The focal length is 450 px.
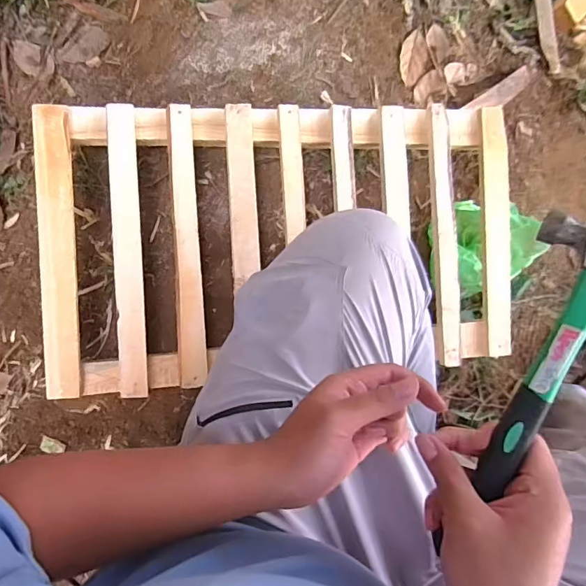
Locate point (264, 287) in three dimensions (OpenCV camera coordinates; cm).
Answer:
(-3.3, -0.7, 50.1)

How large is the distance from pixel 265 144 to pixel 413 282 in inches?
12.37

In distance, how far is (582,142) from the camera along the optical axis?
1.09m

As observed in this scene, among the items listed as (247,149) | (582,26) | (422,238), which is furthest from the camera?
(582,26)

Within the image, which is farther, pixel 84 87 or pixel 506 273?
pixel 506 273

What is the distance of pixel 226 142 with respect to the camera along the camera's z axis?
2.120ft

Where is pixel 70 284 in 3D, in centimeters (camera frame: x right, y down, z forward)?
(-30.2, -1.1, 58.4)

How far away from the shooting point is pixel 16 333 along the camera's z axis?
0.67 meters

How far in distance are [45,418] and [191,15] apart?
660mm

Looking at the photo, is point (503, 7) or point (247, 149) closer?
point (247, 149)

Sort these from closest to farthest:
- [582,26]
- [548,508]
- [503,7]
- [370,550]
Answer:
[548,508] < [370,550] < [503,7] < [582,26]

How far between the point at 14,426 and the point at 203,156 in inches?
20.93

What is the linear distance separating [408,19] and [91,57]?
58.8 centimetres

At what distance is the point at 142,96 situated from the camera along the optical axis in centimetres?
67.1

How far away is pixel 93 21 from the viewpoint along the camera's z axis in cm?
65.9

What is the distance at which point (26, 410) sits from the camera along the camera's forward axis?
2.227 ft

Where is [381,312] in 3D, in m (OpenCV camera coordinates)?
(0.093, 0.021, 0.495)

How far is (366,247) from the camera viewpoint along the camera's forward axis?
1.670 feet

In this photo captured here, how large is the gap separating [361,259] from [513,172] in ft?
2.06

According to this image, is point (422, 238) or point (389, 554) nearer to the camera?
point (389, 554)

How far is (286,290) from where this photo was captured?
0.49 metres

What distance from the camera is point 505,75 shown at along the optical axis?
976mm

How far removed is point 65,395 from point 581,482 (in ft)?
2.03
